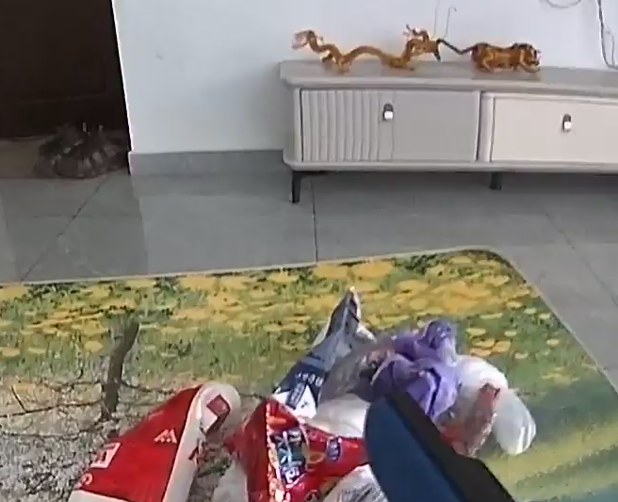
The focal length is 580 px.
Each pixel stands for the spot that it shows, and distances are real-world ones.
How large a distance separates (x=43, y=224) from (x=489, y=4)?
1732 millimetres

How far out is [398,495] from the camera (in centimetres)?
9.7

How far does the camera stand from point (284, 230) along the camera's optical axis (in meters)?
1.71

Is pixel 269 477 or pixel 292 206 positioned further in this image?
pixel 292 206

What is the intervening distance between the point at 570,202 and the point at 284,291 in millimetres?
1675

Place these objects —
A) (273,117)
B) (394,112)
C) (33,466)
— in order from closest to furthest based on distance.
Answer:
1. (33,466)
2. (394,112)
3. (273,117)

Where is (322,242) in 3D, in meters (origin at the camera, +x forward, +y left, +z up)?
(1.640, -0.039, 0.023)

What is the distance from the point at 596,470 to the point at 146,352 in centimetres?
35.8

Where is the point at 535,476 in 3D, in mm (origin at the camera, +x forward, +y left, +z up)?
(341, -157, -142)

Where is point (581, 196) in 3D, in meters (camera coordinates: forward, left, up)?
(1.940, -1.012, 0.179)

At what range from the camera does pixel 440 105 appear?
1754mm

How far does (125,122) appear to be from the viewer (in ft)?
8.50

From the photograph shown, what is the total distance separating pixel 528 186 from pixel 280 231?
97.5 cm

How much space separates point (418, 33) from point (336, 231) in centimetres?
73.7

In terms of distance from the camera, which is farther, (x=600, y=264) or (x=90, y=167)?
(x=90, y=167)

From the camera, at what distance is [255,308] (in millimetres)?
516

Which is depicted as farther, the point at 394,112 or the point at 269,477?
the point at 394,112

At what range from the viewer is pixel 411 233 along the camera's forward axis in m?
1.68

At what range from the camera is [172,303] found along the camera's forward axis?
521 mm

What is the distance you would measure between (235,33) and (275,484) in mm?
1869

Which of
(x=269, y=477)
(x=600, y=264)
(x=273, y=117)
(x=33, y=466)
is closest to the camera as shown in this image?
(x=269, y=477)

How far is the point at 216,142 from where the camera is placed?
2.10 m

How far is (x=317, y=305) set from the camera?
52.2cm
